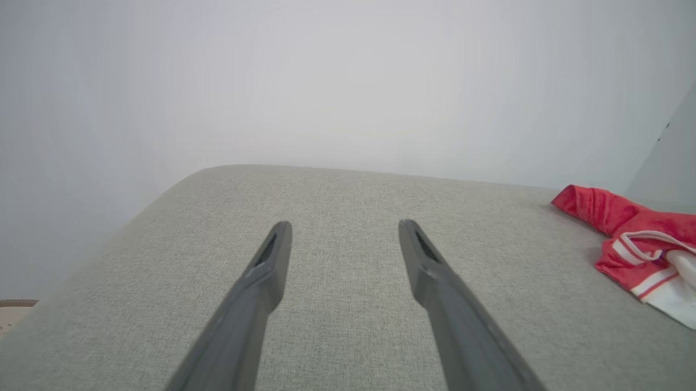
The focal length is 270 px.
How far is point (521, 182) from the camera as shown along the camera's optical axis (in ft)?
2.21

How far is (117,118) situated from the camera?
2.012 ft

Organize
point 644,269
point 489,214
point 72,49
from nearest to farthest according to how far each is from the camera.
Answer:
point 644,269, point 489,214, point 72,49

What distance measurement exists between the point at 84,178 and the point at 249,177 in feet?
1.71

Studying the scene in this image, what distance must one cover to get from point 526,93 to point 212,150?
2.373 ft

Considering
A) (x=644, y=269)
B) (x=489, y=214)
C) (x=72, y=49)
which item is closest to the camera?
(x=644, y=269)

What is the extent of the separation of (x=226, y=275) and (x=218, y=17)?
490 mm

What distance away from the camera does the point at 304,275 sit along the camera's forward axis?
0.27 metres

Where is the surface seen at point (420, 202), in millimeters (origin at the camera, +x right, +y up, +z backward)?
(108, -20, -393)

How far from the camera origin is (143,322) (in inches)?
8.84

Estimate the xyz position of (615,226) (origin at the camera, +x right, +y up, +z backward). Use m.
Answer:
(0.345, -0.049, -0.330)

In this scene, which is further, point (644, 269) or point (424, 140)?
point (424, 140)

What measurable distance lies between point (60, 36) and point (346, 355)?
77.5 cm

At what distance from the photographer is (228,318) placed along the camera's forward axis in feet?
0.21

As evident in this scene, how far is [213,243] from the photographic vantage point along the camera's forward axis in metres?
0.31

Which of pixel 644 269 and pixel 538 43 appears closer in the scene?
pixel 644 269

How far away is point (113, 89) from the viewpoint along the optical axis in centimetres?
57.8

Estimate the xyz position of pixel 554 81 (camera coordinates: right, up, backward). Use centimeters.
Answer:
(44.5, 22.8, -55.7)

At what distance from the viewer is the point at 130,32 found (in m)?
0.51

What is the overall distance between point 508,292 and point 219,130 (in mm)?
628

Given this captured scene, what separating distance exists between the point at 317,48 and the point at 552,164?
2.029 feet

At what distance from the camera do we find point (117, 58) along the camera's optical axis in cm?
53.7
